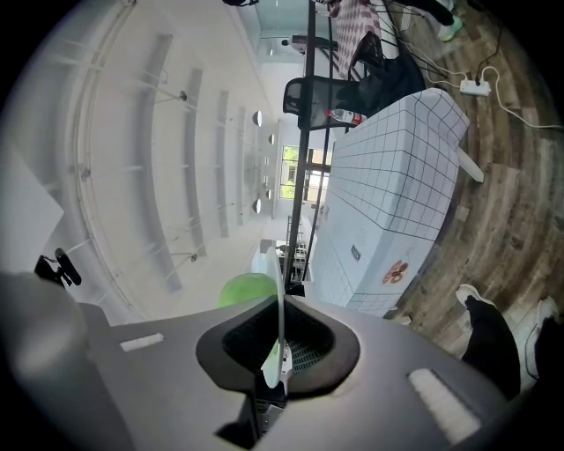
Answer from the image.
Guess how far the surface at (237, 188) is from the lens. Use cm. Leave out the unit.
494.5
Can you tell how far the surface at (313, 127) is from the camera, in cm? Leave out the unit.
81.2
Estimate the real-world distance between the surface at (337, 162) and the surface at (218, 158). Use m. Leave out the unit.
4.200
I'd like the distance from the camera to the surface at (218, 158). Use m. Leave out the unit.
3.757
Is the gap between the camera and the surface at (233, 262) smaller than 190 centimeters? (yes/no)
no
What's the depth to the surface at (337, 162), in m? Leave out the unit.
0.825
